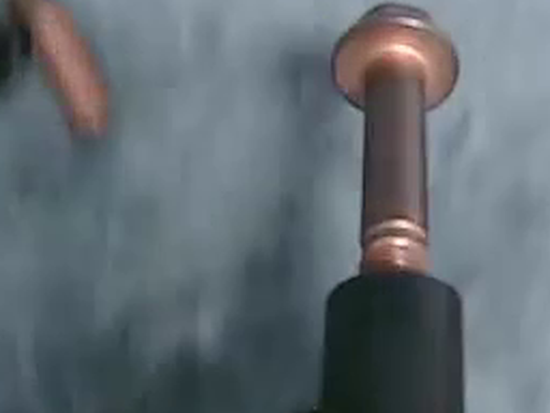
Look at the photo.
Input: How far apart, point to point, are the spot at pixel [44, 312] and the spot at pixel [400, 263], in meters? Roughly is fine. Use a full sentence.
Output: The actual distance between the spot at pixel [44, 312] and the spot at pixel [400, 263] is close to 0.08m.
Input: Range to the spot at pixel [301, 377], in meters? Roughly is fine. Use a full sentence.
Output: The spot at pixel [301, 377] has a depth from the camera of 0.17m.
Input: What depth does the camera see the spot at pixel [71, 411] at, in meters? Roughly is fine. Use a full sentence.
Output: The depth at the spot at pixel [71, 411] is 0.17m.
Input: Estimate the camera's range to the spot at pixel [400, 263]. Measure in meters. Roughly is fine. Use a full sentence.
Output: The spot at pixel [400, 263] has a depth from the camera of 0.13m.
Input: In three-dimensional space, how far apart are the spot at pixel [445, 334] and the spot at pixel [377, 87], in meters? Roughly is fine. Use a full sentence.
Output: From the spot at pixel [445, 334] to the spot at pixel [377, 87] it is 0.04m.
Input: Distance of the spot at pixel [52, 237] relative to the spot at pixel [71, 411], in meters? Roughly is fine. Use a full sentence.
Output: In the real scene, the spot at pixel [71, 411] and the spot at pixel [52, 237] are separated by 0.04m, point to point.
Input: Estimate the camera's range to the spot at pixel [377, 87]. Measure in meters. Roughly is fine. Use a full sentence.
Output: The distance from the camera to the spot at pixel [377, 87] is 0.15m.
